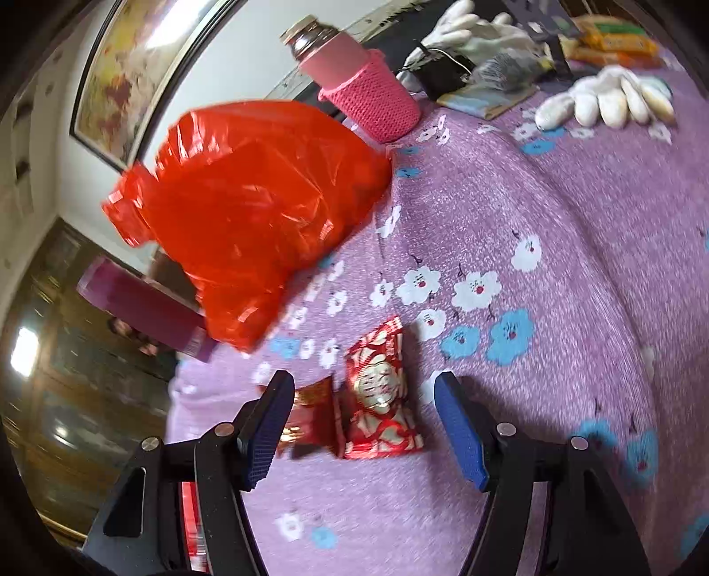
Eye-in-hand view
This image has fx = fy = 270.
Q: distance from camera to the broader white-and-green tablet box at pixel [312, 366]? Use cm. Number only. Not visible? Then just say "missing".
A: missing
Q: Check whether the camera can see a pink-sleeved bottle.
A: Yes
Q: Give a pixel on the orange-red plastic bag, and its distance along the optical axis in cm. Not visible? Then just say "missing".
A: [248, 221], 20.9 cm
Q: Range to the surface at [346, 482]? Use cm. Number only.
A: 12.5
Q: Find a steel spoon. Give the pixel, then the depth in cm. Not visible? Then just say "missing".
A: missing
